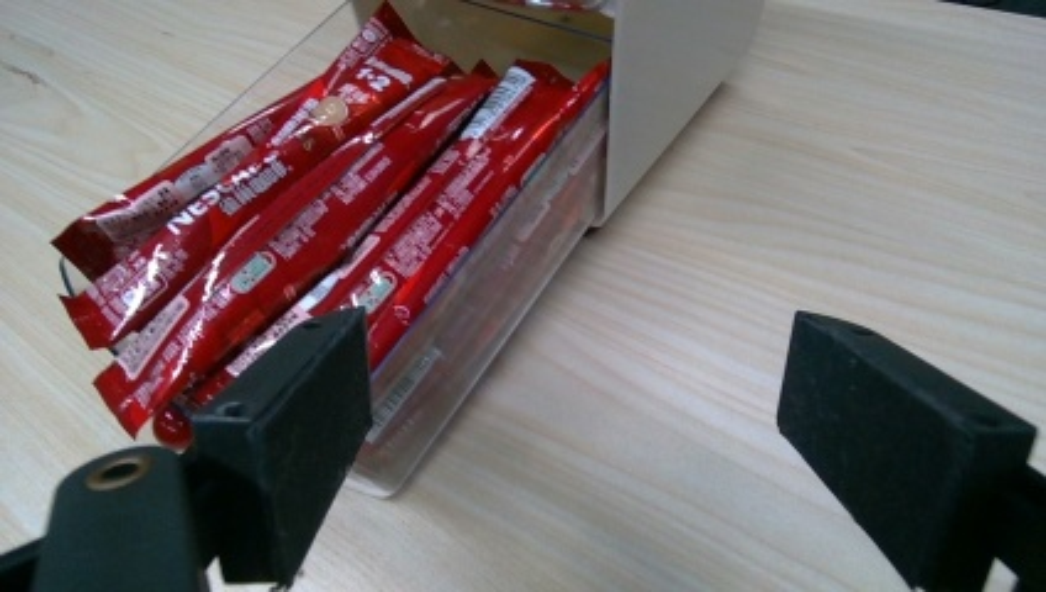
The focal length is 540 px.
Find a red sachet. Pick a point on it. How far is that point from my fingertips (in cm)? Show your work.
Where the fingertips would meet: pixel (564, 327), depth ≈ 11.2 cm
Red sachet: pixel (275, 262), depth ≈ 15.0 cm
Ahead = object depth − fingertip depth = 15.0 − 11.2 = 3.8 cm
Right of the fingertips ≈ -7.8 cm
Down from the fingertips ≈ -1.6 cm
Total distance = √(ahead² + right² + down²) = √(3.8² + (-7.8)² + (-1.6)²) = 8.8 cm
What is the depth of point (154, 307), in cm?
15.6
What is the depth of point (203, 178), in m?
0.183
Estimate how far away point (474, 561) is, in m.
0.166
